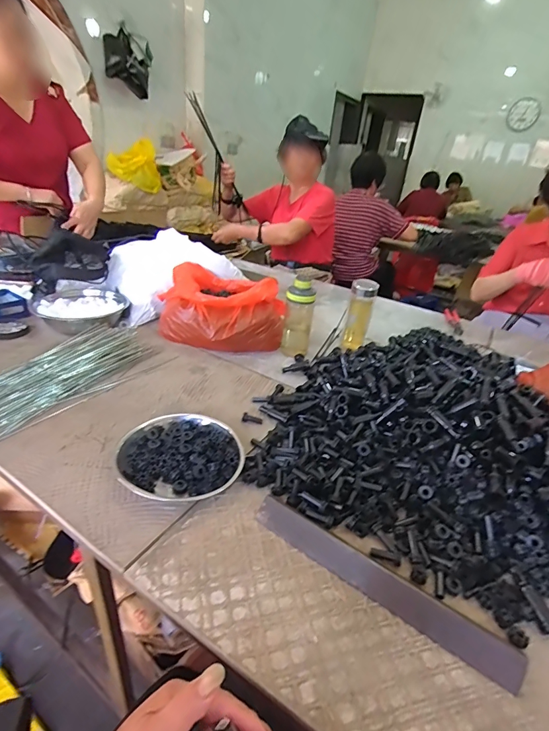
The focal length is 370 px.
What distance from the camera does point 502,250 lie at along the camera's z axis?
1565mm

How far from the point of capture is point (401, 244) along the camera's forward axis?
2706 mm

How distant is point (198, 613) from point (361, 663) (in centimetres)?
17.3

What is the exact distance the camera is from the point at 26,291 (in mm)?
1107

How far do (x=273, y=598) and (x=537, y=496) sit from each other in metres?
0.379

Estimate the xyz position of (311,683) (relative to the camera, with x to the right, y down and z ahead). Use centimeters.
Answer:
(3.5, 30.0, 35.1)

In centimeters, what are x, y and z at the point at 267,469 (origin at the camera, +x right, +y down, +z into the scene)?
(-1.1, 15.9, 56.9)

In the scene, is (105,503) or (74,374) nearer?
(105,503)

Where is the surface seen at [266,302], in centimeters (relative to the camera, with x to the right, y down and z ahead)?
(-2.0, -16.3, 96.0)

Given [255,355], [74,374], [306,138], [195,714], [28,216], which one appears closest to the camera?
[195,714]

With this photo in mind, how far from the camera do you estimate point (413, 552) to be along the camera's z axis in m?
0.473

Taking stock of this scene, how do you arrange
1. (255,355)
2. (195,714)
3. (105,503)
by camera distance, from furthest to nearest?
(255,355), (105,503), (195,714)

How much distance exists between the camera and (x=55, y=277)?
102.8 cm

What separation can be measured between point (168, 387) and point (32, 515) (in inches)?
40.79

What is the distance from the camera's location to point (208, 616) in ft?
1.295

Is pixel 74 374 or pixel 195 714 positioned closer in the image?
pixel 195 714

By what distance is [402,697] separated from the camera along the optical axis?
0.350 meters

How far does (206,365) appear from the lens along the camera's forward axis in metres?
0.863

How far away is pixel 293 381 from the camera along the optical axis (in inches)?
32.76

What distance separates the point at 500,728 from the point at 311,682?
173mm

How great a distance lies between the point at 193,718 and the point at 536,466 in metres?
0.527

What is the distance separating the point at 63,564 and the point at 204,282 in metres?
1.007

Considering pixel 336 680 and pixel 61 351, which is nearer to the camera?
pixel 336 680
